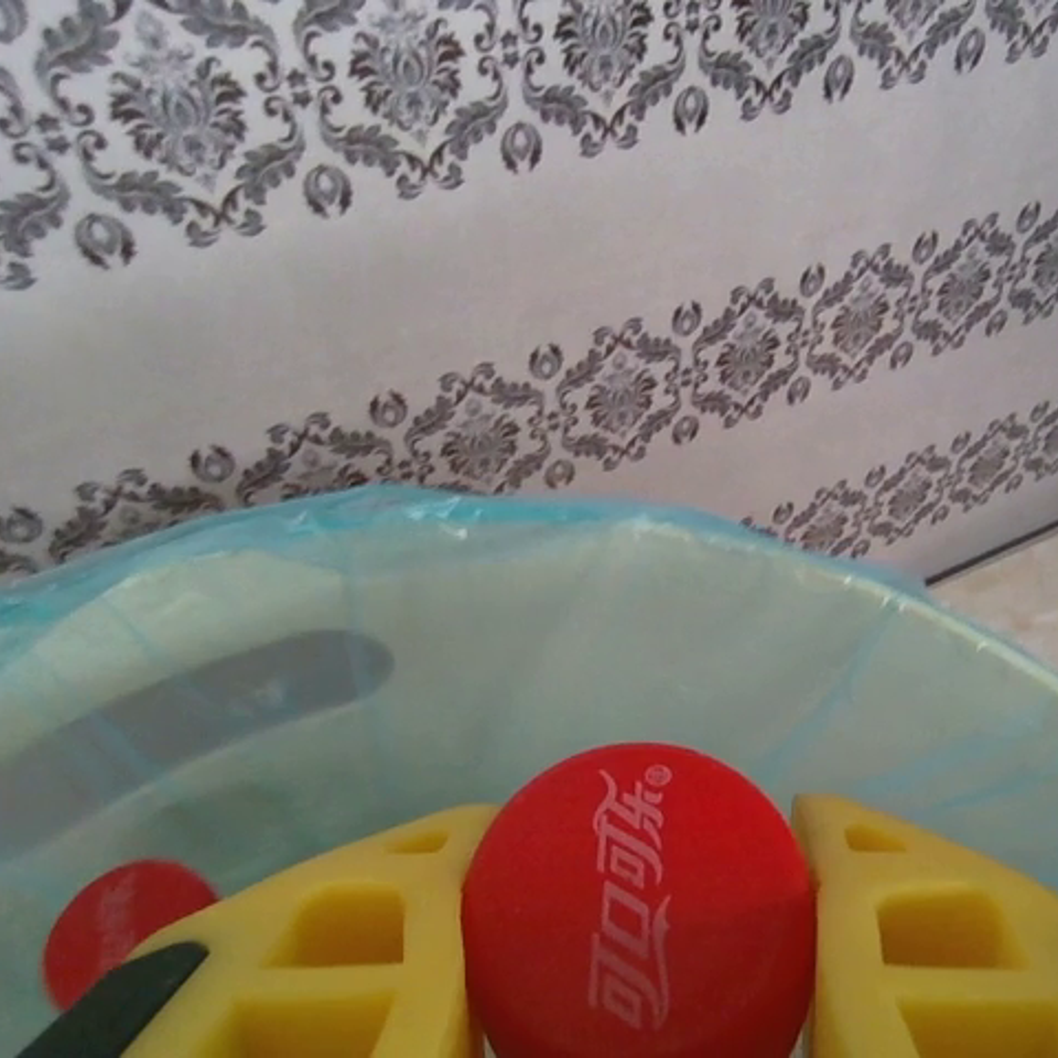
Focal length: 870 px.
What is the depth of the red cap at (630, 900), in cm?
7.2
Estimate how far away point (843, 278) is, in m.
0.364
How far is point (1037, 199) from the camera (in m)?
0.387
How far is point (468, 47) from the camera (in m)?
0.240
